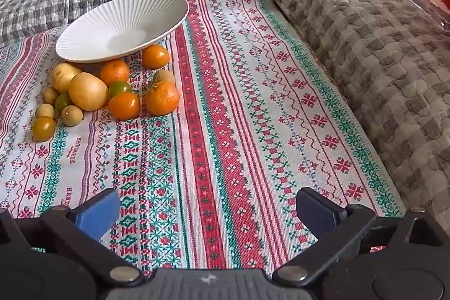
Facing the camera, which way do I nudge the large yellow fruit at pixel column 87, row 91 so it gets nearer the orange at pixel column 162, row 98, my left or right?
[A] left
[B] right
Answer: [A]
To make space for a caption beside the orange at pixel column 162, row 98, away from the large yellow fruit at pixel column 87, row 91, should the image be padded on the right or left edge?
[A] left
[B] right
Answer: [B]
